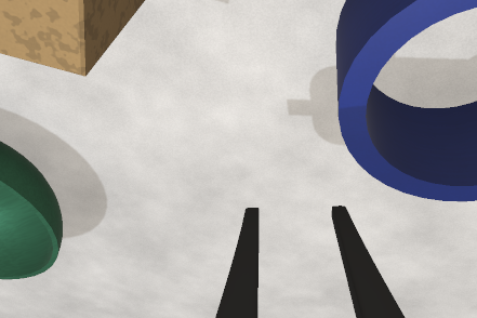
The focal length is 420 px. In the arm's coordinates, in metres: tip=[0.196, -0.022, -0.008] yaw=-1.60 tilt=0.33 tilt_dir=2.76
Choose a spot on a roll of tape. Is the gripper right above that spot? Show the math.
Roll of tape: pixel (465, 135)
Where the gripper would land: (304, 89)
Gap right in the picture ≈ 0.071 m
Gap up in the picture ≈ -0.004 m
Picture right, in the arm's axes = (cos(yaw), sin(yaw)) = (cos(-1.60), sin(-1.60)) = (-0.029, -1.000)
Picture up, in the arm's axes = (-sin(yaw), cos(yaw)) = (1.000, -0.029)
Move = gap right * picture right + gap up * picture up = 0.071 * (-0.029, -1.000) + (-0.004) * (1.000, -0.029) = (-0.006, -0.071) m
Target = tip + move = (0.196, -0.022) + (-0.006, -0.071) = (0.190, -0.093) m
Distance to move = sqrt((-0.006)^2 + (-0.071)^2) = 0.071 m
Lined up (within 0.02 m)? 0.071 >= 0.02, so no
